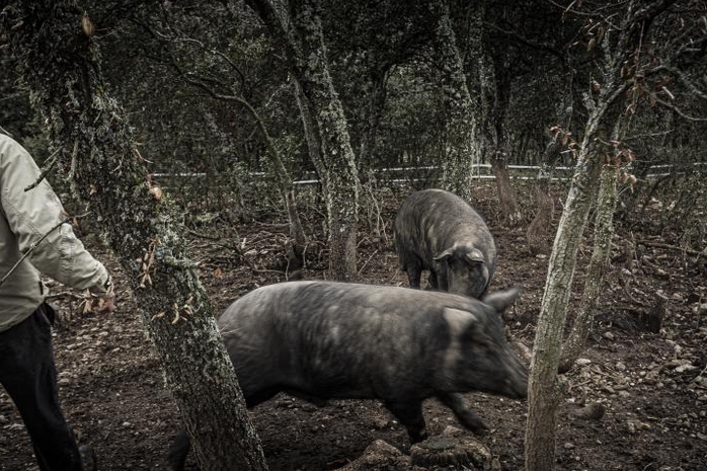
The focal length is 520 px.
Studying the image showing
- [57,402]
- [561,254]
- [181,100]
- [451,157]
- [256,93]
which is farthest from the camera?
[256,93]

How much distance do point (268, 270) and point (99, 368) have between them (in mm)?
2500

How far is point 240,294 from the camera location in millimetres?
6582

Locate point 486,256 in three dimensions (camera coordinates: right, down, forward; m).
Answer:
(1.38, 0.22, 5.42)

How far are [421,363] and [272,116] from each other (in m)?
8.30

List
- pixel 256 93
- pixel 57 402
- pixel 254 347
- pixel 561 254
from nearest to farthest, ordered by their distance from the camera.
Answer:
pixel 561 254
pixel 57 402
pixel 254 347
pixel 256 93

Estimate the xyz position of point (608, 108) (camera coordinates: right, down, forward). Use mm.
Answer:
(1054, -524, 2195)

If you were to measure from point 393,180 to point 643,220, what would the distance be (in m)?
4.64

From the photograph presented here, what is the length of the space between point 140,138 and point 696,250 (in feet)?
25.8

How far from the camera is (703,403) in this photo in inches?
165

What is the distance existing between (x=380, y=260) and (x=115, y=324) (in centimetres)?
378

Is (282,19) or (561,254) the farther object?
(282,19)

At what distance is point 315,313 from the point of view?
12.3 feet

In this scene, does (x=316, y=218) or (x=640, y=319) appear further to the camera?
(x=316, y=218)

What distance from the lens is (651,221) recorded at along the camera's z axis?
29.0 ft

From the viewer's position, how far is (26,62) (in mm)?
1744

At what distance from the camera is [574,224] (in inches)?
91.6

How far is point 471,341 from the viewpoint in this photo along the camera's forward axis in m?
3.55

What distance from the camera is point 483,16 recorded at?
383 inches

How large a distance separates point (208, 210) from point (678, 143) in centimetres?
866

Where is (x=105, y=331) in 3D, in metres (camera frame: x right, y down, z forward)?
(-2.89, 1.12, 5.90)

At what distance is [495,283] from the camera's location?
22.2 feet

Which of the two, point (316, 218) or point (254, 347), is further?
point (316, 218)
